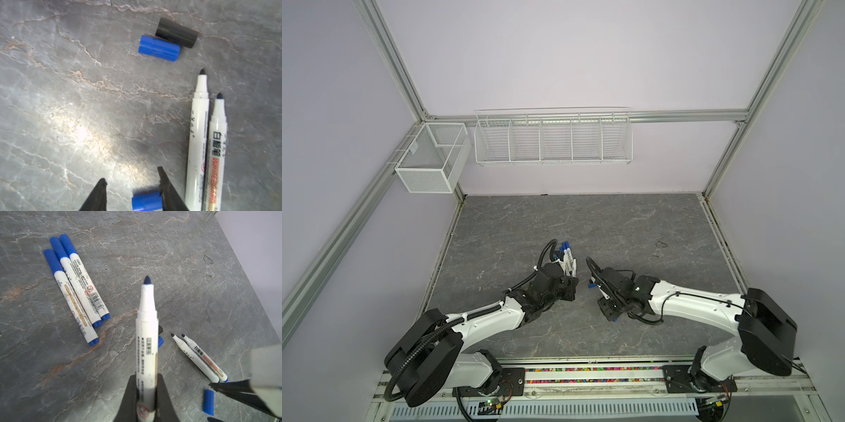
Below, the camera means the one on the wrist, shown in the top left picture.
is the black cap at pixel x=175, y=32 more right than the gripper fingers yep
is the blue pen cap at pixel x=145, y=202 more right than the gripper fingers yep
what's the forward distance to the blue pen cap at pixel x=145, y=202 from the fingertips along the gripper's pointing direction Roughly 1.9 centimeters ahead of the tips.
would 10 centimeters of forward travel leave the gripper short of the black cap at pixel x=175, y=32 nope
